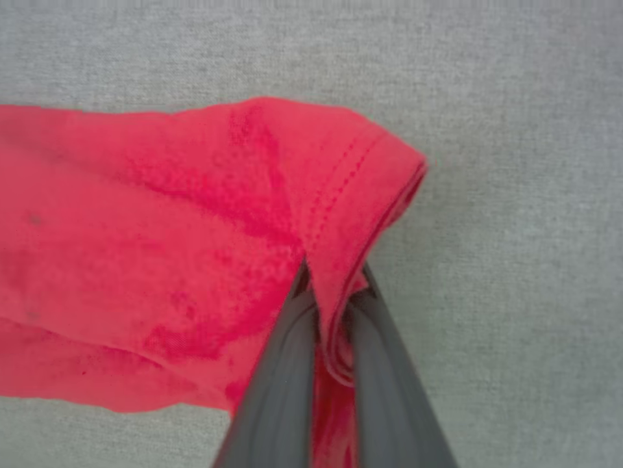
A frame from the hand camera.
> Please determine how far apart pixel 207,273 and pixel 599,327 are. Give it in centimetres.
17.3 centimetres.
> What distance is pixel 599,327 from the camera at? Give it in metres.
0.125 metres.
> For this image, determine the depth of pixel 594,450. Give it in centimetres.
12.5 centimetres.
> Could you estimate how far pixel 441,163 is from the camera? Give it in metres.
0.132 metres.
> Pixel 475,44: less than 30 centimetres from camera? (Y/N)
Y.
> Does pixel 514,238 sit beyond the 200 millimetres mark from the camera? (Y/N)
N.
